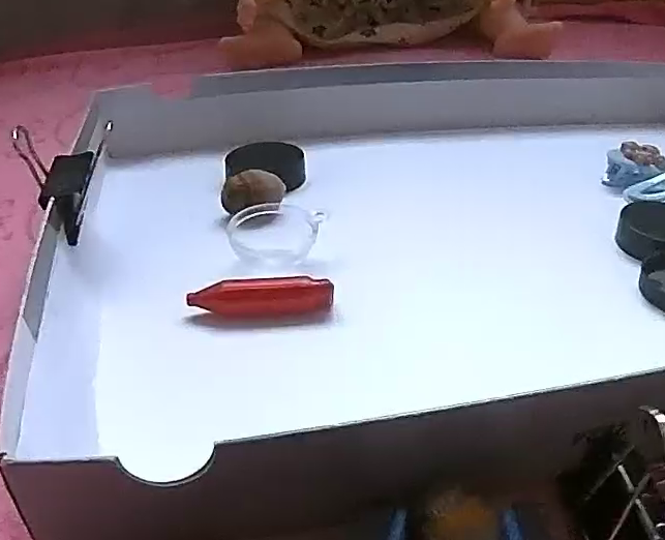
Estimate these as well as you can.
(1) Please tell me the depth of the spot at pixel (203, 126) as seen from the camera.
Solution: 35.1 cm.
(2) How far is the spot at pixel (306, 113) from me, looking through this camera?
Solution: 35.6 cm.
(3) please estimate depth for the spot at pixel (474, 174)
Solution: 32.8 cm.
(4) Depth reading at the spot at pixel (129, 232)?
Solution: 28.9 cm.
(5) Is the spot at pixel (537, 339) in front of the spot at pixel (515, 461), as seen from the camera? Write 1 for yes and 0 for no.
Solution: 0
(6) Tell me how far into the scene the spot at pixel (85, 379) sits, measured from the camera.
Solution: 21.4 cm.
